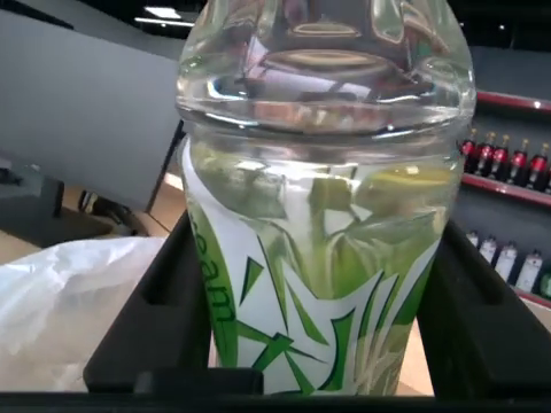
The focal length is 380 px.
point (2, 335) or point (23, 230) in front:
point (2, 335)
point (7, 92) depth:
75.7 cm
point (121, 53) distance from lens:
72.1 cm
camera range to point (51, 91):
74.9 cm
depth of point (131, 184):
69.7 cm
